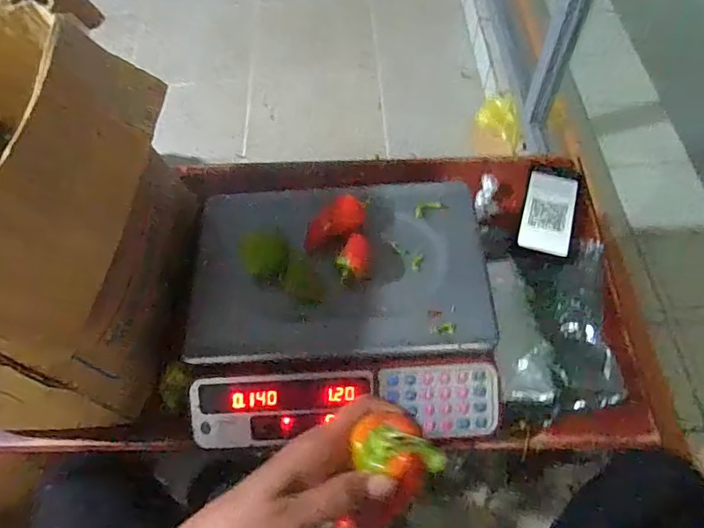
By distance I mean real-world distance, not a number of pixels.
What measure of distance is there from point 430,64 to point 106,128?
1.33 metres

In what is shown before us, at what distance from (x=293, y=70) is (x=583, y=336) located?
1.31 metres

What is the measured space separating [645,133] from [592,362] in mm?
916

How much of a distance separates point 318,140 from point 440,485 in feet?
3.04

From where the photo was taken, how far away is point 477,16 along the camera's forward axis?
1.59 meters

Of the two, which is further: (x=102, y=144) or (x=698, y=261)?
(x=698, y=261)

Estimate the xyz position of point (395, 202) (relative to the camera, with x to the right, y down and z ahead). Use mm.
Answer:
(55, -76, 634)

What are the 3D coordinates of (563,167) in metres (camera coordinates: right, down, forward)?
(0.329, -0.150, 0.788)

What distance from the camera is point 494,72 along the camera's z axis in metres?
1.43

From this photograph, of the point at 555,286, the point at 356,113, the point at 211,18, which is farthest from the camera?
the point at 211,18

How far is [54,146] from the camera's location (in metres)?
0.45

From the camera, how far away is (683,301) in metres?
1.11

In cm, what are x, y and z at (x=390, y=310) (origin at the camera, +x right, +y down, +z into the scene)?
(4.4, 5.3, 57.6)

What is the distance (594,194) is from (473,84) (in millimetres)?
647

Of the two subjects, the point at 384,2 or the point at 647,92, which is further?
the point at 384,2

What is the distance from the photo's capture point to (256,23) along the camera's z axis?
175.1cm

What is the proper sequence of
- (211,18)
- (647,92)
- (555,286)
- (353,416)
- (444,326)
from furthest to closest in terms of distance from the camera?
(211,18) > (647,92) > (555,286) > (444,326) > (353,416)

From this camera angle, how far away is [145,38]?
5.433 feet

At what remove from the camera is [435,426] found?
565 mm

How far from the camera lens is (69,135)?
466mm

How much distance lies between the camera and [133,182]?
20.52 inches

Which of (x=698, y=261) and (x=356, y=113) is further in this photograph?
(x=356, y=113)

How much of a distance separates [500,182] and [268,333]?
0.44 metres
